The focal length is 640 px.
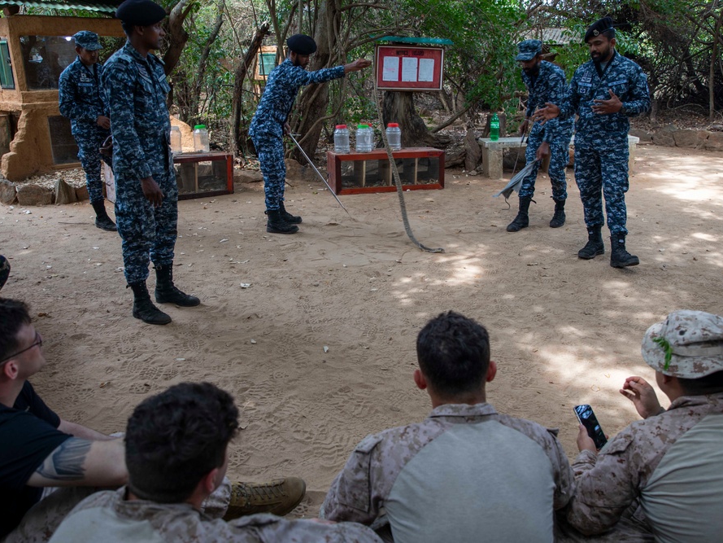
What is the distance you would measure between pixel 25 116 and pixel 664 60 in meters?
12.3

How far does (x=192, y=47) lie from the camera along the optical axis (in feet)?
30.9

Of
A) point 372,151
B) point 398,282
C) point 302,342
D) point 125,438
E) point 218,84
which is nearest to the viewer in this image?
point 125,438

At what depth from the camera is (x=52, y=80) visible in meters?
8.40

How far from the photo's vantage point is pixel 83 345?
3.69 m

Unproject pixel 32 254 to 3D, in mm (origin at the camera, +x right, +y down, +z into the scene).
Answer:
(-2794, -145, 5437)

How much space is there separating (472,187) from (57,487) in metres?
6.94

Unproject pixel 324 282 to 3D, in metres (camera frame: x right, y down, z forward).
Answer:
(-0.27, 0.08, 4.71)

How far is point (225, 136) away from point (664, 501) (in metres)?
9.83

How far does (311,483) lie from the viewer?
2520 mm

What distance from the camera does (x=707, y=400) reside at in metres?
1.70

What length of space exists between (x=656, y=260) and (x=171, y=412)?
456 cm

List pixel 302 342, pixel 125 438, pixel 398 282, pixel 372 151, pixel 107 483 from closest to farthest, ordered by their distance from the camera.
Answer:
pixel 125 438, pixel 107 483, pixel 302 342, pixel 398 282, pixel 372 151

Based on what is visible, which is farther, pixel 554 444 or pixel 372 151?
pixel 372 151

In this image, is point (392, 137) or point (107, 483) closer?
point (107, 483)

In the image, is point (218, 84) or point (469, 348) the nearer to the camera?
point (469, 348)

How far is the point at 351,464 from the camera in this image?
1670 millimetres

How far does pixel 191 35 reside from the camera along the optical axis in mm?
9338

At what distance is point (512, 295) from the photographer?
4381mm

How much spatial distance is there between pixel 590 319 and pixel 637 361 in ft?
1.93

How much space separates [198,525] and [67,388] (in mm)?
2257

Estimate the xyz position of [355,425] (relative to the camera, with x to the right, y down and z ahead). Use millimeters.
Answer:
(-26, 700, 2928)

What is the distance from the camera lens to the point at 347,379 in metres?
3.33
